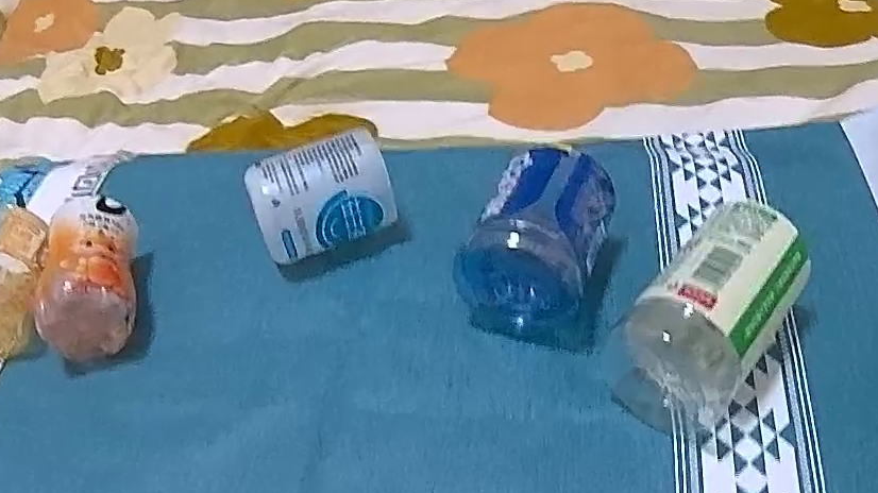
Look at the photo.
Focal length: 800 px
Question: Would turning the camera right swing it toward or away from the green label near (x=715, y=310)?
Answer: toward

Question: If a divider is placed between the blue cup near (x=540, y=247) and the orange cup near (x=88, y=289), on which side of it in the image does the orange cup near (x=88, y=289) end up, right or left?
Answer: left

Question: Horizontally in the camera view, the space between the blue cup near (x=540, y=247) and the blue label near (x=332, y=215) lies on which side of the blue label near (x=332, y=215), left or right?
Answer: right

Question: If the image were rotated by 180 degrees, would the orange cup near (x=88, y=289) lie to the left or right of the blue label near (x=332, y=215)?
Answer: right

